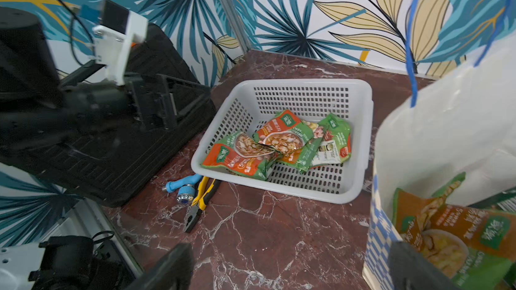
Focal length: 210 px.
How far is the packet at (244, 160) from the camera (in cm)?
47.2
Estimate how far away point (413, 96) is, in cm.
19.7
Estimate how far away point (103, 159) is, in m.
0.47
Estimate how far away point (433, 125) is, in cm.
23.4
